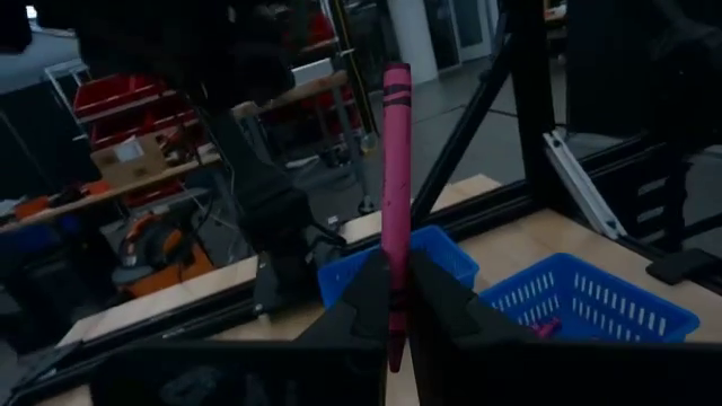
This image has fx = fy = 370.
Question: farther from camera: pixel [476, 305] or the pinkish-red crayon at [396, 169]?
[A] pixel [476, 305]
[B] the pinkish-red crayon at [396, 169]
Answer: [B] the pinkish-red crayon at [396, 169]

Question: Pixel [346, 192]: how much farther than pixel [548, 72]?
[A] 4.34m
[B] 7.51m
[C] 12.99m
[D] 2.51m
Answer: [D] 2.51m

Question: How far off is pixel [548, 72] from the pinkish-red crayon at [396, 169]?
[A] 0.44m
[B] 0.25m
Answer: [A] 0.44m

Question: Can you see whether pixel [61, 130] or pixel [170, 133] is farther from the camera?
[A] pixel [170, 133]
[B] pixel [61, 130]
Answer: [B] pixel [61, 130]

